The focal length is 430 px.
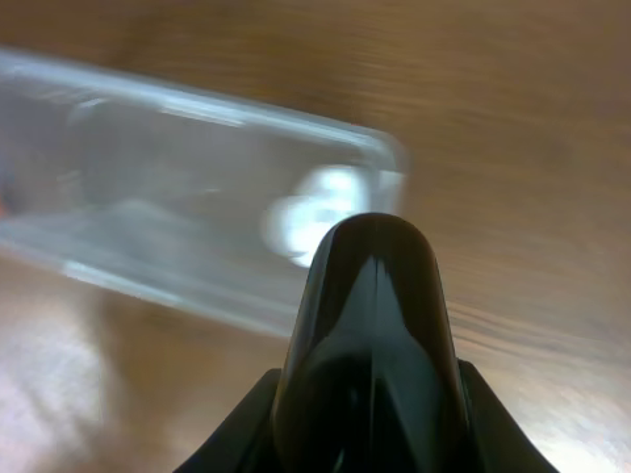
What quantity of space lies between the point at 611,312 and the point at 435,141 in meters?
0.184

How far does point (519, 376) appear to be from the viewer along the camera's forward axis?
32.6cm

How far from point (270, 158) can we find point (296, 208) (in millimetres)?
47

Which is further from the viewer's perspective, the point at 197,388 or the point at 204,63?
the point at 197,388

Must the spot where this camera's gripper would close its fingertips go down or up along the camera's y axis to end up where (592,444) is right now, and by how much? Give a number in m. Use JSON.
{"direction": "down", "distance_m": 0.129}

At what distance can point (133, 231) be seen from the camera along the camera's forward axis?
407mm

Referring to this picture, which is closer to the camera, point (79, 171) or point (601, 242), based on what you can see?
point (601, 242)

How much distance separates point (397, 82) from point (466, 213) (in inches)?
4.50

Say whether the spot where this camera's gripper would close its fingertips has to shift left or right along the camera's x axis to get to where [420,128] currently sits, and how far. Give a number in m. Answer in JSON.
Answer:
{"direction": "right", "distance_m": 0.074}

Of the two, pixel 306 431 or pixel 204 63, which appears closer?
pixel 306 431

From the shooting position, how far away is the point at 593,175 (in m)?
0.293

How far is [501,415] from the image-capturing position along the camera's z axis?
0.222ft

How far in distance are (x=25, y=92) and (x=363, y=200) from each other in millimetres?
340

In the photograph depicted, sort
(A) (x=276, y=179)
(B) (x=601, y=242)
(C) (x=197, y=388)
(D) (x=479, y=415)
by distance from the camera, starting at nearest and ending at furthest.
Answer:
(D) (x=479, y=415) → (B) (x=601, y=242) → (A) (x=276, y=179) → (C) (x=197, y=388)

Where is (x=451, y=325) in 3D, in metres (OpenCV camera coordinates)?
(0.110, 0.071, 0.336)

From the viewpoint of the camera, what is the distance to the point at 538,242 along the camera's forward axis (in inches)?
12.19

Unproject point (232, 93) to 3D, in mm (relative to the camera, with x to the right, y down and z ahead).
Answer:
(-69, -120, 363)

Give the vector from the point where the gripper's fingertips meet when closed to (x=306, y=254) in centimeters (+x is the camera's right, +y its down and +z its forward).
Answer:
(-1.3, -2.0, 26.7)

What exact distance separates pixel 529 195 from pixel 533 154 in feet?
0.099

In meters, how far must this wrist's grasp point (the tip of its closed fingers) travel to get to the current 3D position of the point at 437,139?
0.266

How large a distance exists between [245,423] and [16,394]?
525 millimetres

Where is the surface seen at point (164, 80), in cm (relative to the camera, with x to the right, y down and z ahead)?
(-13.0, -13.6, 37.9)

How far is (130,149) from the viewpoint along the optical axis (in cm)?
39.7

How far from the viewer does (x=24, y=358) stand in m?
0.464

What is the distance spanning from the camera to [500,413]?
69mm

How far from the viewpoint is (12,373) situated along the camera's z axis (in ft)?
1.546

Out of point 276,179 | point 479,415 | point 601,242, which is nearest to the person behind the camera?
point 479,415
